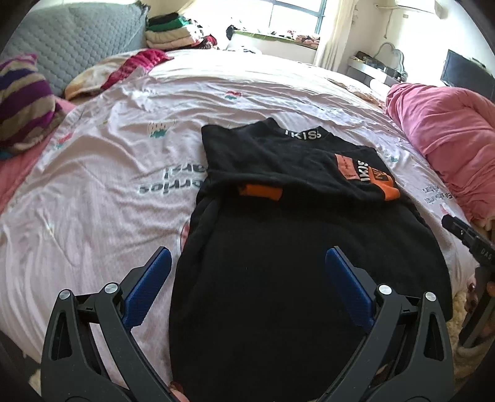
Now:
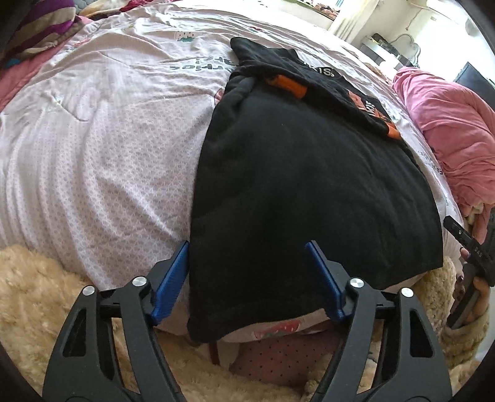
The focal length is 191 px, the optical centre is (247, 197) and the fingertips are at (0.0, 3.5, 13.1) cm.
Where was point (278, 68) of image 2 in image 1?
[245, 177]
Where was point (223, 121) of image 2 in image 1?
[184, 286]
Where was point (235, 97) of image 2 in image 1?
[196, 245]
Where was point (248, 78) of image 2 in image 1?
[213, 203]
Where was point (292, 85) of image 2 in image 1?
[264, 191]
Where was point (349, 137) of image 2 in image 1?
[332, 239]
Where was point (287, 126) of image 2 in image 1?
[252, 268]
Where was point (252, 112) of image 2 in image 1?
[213, 262]
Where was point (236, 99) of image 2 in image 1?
[197, 247]
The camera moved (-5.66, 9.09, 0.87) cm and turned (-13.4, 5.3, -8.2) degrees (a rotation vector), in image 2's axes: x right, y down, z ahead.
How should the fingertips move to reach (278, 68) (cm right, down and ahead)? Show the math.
In image 1: (245, 177)
Lens distortion: too large to triangulate
Depth ~ 20.5 cm
Right of the camera ~ 4.1 cm
Down from the camera ~ -16.7 cm
From the fingertips = (right, down, depth) - fingertips = (4.1, -16.7, 20.5) - (0.0, 3.5, 13.1) = (4.1, -20.2, 7.4) cm
Is that point where the fingertips would close? no
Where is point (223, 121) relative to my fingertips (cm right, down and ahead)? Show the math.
In image 1: (184, 286)
Lens distortion: too large to triangulate
Depth ~ 14.2 cm
Right of the camera ~ -1.8 cm
Down from the camera ~ -6.0 cm
From the fingertips = (right, down, depth) - fingertips = (-1.8, -6.0, 14.2) - (0.0, 3.5, 13.1) = (-1.8, -9.5, 1.1) cm
Is that point where the fingertips would close? no
